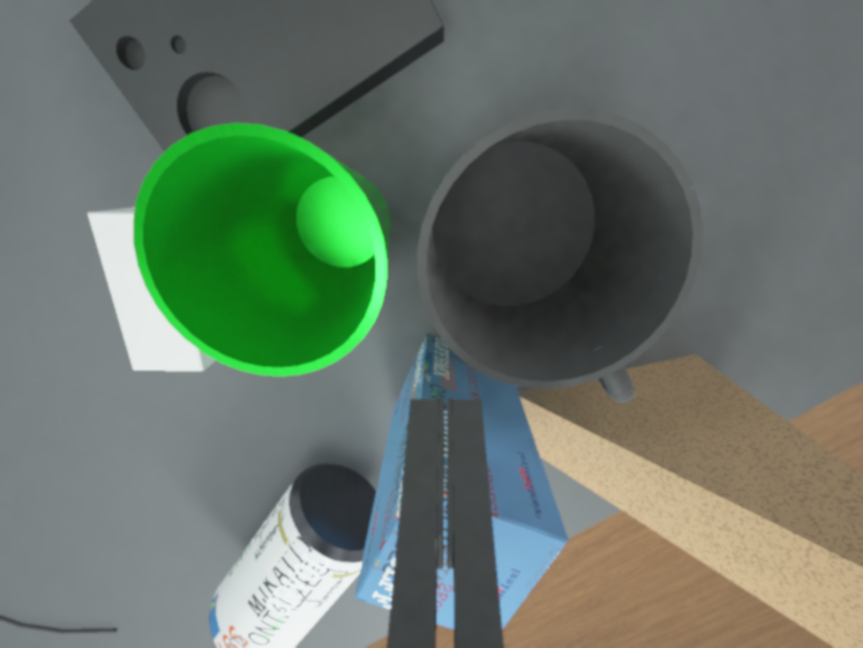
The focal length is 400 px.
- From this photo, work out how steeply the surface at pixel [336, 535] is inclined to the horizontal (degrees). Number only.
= 90
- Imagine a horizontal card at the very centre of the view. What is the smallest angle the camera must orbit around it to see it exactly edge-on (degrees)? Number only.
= 69
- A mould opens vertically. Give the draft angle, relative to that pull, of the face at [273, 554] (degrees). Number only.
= 47
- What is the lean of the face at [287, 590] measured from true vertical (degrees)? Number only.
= 82
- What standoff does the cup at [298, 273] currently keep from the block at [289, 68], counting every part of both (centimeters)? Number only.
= 1.6
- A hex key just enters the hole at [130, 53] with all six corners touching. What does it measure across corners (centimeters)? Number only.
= 1.3
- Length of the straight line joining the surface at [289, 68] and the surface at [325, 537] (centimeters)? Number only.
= 23.0
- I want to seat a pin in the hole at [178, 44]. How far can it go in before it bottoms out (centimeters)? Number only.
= 0.3
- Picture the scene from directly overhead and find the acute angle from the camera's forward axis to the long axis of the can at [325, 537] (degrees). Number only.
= 30
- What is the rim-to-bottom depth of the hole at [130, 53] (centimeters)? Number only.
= 0.6
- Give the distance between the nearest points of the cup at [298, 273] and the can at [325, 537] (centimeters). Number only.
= 11.7
